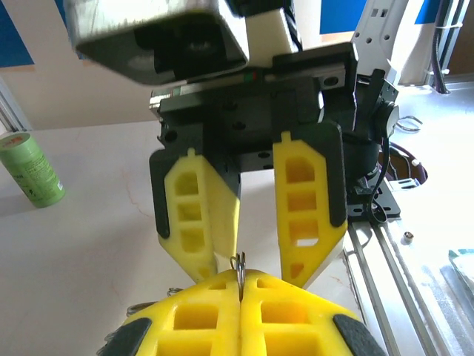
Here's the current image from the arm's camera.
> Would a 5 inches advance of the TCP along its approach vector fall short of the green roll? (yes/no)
yes
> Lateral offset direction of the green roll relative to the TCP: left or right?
left
